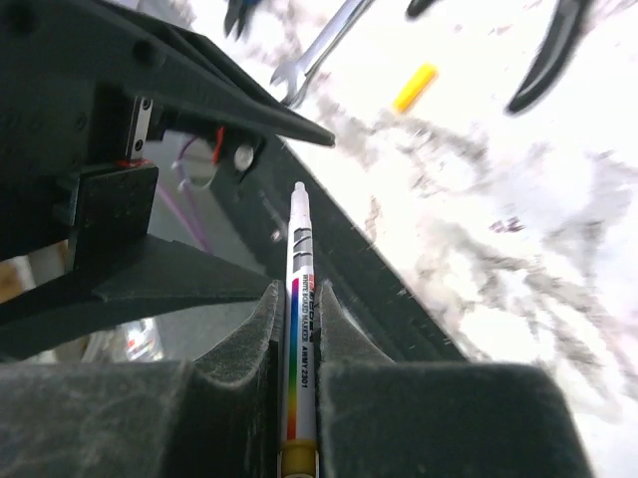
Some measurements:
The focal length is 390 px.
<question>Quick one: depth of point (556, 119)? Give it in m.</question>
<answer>The camera is 0.245 metres from point (556, 119).</answer>
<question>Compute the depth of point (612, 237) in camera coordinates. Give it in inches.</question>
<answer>I'd estimate 9.0 inches.</answer>
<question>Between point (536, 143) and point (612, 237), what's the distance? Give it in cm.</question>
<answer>About 7.4 centimetres apart.</answer>
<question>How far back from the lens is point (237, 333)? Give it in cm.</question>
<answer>9.8 centimetres.</answer>
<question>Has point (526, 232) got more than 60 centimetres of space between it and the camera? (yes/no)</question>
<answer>No.</answer>
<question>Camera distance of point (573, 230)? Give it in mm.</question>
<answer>Maybe 242 millimetres.</answer>
